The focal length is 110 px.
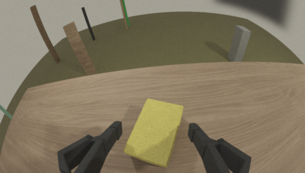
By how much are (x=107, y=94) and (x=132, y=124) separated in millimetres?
107

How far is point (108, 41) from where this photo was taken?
2.190m

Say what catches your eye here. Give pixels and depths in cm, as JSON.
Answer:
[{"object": "sponge", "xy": [155, 132], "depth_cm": 15.4}]

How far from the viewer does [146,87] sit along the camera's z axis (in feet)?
0.868

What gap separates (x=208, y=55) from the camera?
1.434 meters

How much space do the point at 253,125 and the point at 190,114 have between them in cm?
14.5

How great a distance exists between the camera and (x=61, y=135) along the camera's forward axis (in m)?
0.192

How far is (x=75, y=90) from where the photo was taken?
29.3 centimetres

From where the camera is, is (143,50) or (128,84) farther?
(143,50)

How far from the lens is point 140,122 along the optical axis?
16.8 centimetres

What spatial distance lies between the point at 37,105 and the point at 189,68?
548mm

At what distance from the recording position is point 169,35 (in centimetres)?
200.8

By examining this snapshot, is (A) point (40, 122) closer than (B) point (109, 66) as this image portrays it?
Yes

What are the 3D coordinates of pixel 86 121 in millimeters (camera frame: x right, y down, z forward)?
(-147, 78, 217)

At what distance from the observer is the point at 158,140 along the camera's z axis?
0.146 meters

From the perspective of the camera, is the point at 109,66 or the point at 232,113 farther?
the point at 109,66

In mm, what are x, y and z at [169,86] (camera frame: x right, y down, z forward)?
(39, 0, 259)

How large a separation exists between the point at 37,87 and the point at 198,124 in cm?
67.3
